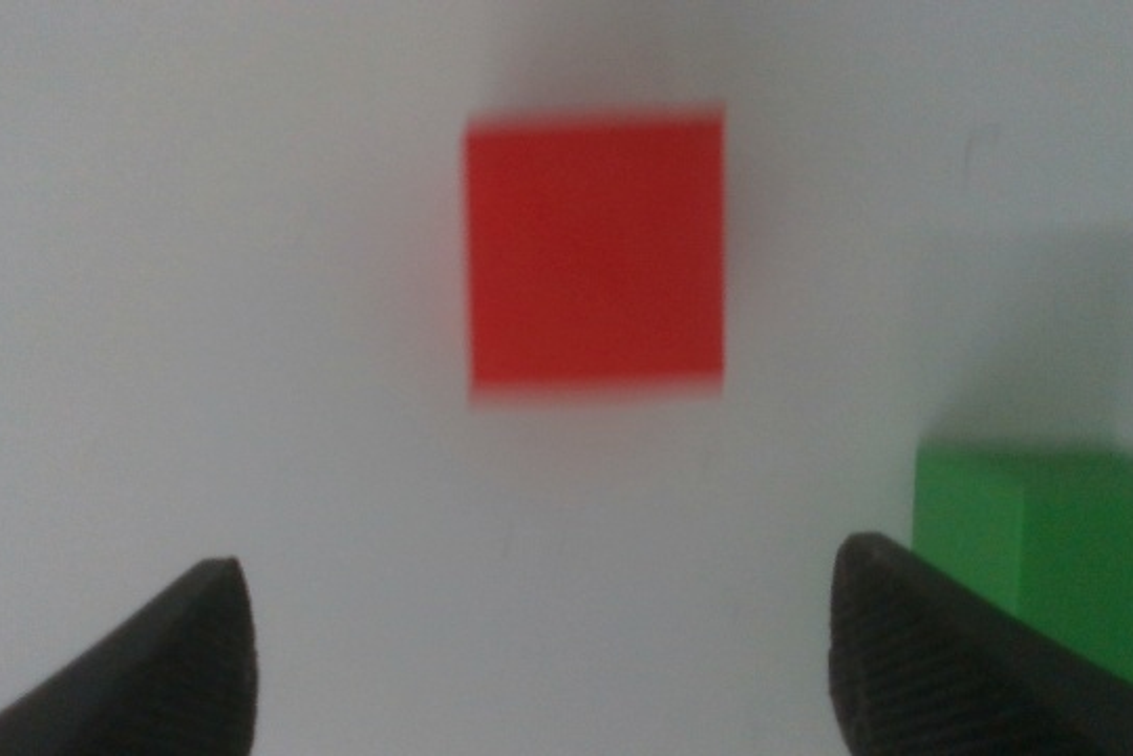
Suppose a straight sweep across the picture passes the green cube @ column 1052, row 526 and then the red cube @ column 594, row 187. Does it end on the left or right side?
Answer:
left
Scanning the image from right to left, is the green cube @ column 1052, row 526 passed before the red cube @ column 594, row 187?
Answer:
yes
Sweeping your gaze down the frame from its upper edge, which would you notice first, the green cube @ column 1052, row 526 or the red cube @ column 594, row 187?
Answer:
the red cube
